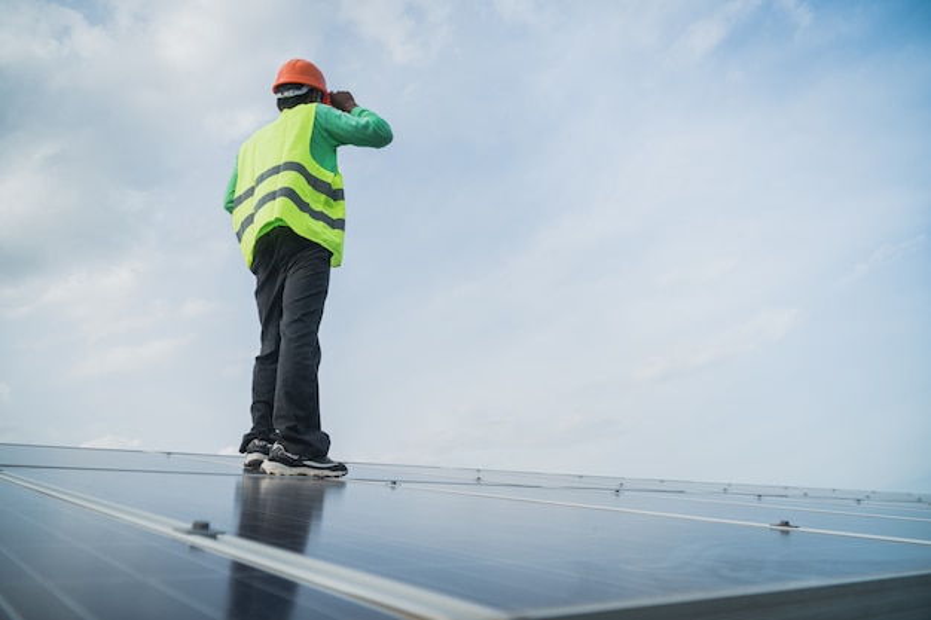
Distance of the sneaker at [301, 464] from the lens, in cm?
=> Looks like 419.8 centimetres.
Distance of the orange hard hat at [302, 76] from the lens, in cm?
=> Looks like 469.3 centimetres.
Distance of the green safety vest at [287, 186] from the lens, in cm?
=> Looks like 442.0 centimetres.
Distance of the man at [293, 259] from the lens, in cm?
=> Looks like 451.0 centimetres.
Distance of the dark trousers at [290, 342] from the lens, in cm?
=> Looks like 433.0 centimetres.
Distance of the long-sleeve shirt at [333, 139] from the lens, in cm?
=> Looks like 458.9 centimetres.
